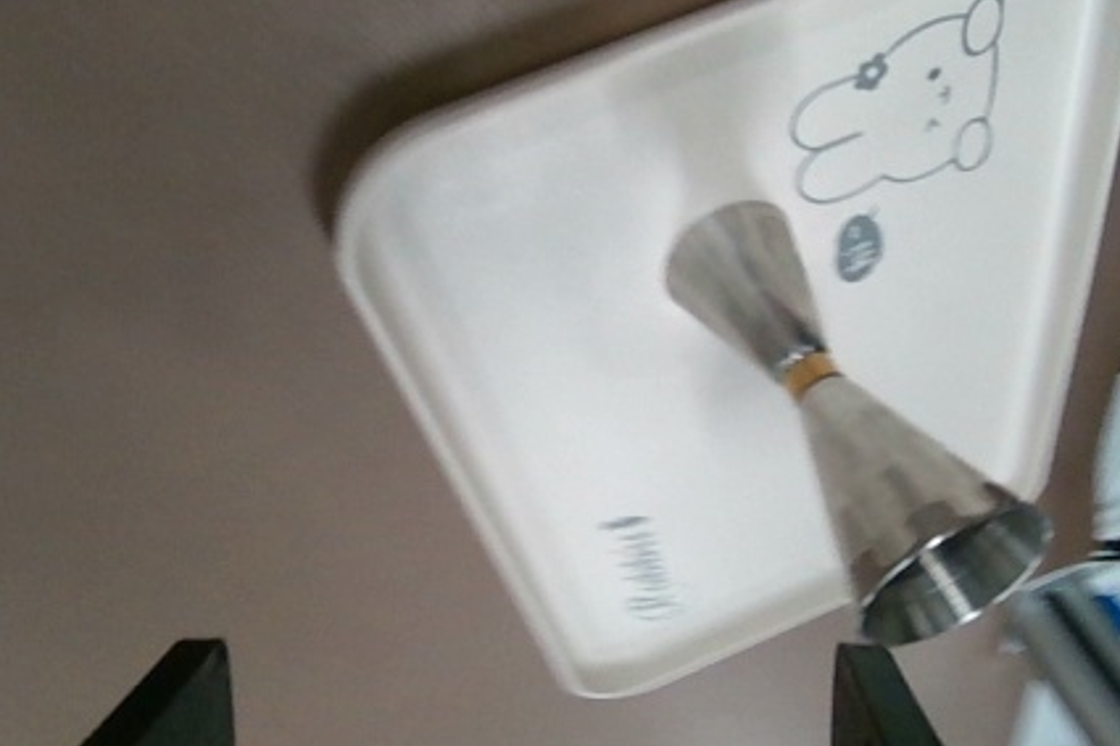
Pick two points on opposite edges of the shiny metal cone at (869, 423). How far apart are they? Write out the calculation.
True size ≈ 12.3 cm
Opposite edges: (746, 203), (975, 613)
Apparent size = √((975 − 746)² + (613 − 203)²) = 470 px
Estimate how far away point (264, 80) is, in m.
0.216
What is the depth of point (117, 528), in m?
0.290
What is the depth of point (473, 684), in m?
0.418
